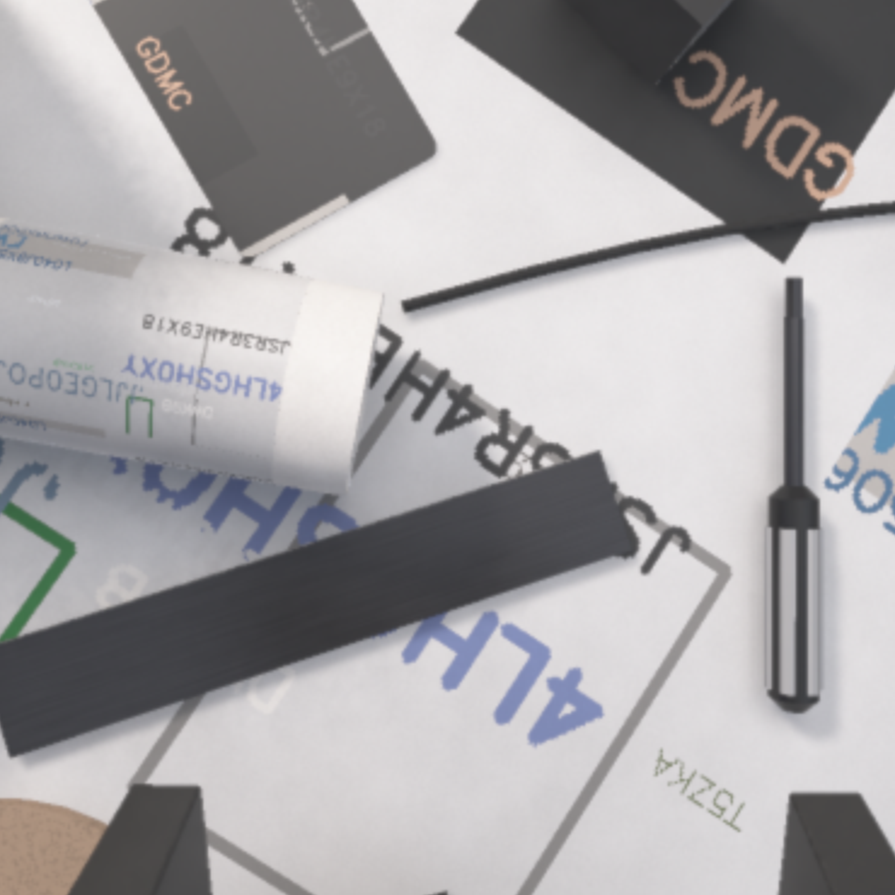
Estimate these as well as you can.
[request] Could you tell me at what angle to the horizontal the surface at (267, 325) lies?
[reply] 24 deg
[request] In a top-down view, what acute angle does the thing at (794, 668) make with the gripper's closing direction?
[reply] 89 deg
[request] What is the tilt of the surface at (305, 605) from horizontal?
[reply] 0 deg
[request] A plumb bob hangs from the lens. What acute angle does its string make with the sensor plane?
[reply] 86 deg
